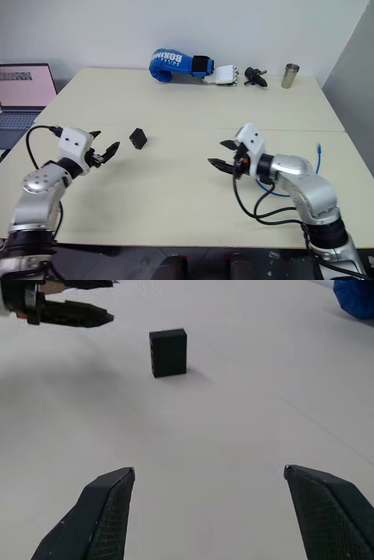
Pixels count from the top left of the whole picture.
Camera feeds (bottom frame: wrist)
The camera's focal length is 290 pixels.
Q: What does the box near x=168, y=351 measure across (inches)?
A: 1.7
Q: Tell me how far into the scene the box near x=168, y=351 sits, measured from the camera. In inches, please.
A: 14.0
